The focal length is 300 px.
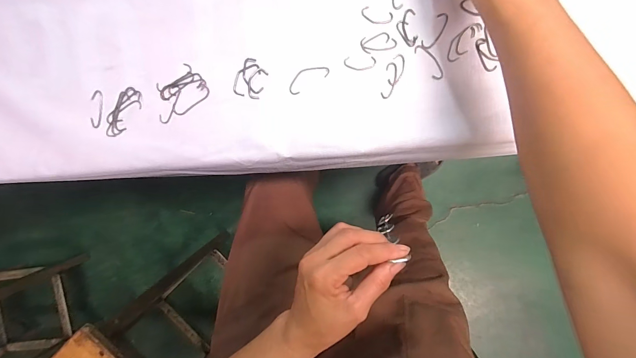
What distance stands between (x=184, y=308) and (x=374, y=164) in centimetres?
101.4

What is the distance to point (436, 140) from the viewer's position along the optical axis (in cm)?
31.3

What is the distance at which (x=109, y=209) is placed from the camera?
3.743 ft

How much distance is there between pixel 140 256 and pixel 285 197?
0.99 meters

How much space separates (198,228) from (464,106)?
3.379ft

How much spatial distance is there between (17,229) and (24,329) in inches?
15.23

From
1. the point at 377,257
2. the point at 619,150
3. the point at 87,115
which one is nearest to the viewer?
the point at 619,150

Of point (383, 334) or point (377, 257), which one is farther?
point (383, 334)

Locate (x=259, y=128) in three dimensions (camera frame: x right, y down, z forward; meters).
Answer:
(-0.062, -0.054, 0.322)

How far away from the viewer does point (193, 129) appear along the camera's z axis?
0.33 meters

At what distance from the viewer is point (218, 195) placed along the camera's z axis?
1.12 metres

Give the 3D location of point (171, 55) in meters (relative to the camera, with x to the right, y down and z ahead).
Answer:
(-0.156, -0.132, 0.321)

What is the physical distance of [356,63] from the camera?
0.31m

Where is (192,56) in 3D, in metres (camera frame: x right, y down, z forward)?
(-0.134, -0.130, 0.321)

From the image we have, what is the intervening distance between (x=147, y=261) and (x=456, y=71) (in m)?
1.25

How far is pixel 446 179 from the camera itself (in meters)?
1.07

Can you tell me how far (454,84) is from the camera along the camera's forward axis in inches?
12.06

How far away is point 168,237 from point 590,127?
1.24 metres

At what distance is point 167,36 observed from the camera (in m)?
0.32

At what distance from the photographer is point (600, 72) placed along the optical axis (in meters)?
0.18

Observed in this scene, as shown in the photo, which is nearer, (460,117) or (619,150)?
(619,150)

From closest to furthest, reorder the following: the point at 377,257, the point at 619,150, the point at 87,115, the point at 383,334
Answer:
the point at 619,150
the point at 377,257
the point at 87,115
the point at 383,334

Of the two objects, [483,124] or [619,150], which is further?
[483,124]
